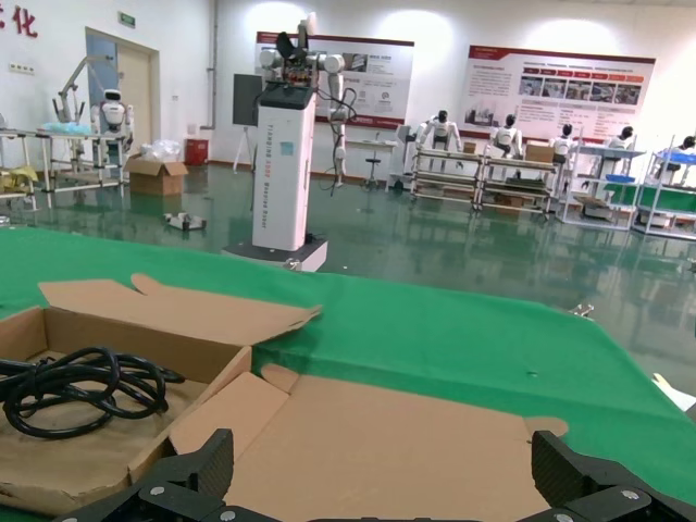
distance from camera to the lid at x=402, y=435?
387 mm
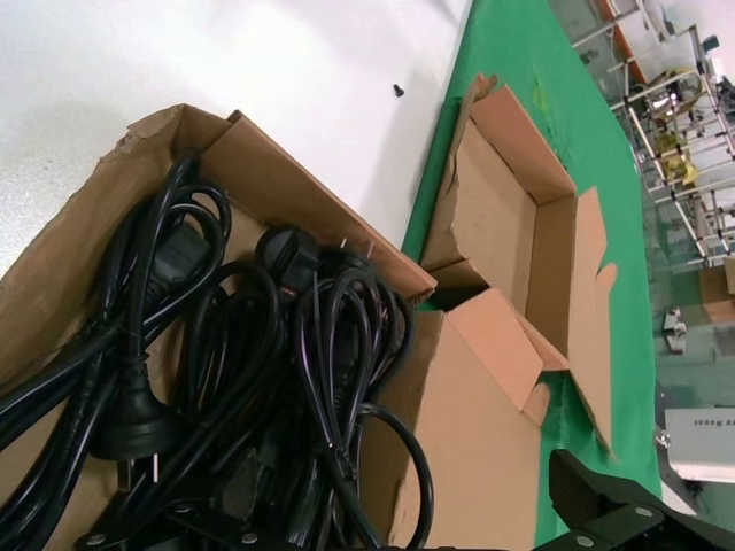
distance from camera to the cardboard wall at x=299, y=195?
265 mm
